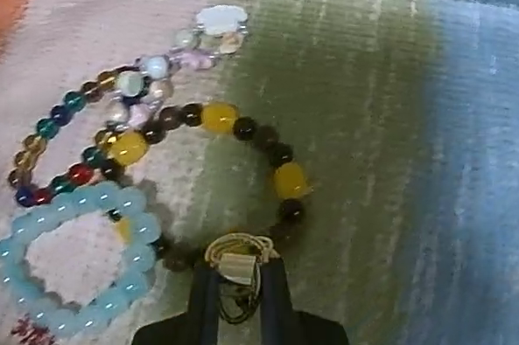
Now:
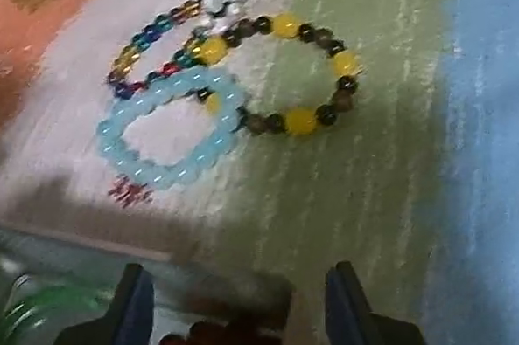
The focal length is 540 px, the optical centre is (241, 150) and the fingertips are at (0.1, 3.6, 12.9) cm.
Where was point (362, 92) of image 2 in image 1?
[311, 220]
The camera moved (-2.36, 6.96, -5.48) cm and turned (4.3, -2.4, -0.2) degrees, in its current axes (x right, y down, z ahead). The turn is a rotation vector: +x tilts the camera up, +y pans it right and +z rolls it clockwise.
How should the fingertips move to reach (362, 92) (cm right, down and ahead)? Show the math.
In image 1: (311, 220)
Lens distortion: small
Corrected for the turn = (311, 220) rotated by (-4.3, 2.4, 0.2) degrees = (335, 263)
Disparity in y = 263 - 92 = 171 px
Pixels from centre = 263 - 150 = 113 px
Depth = (focal length × move down - pixels from centre × move ahead) / disparity = (540 × 6.96 - 113 × (-5.48)) / 171 = (3758.4 - (-619.24)) / 171 = 4377.64 / 171 = 25.6 cm
Right of the camera ≈ 5.9 cm
Down from the camera ≈ -2.9 cm
From the fingertips = (right, down, depth) - fingertips = (5.9, -2.9, 25.6) - (0.1, 3.6, 12.9) = (5.8, -6.5, 12.7) cm
Between the fingers? no
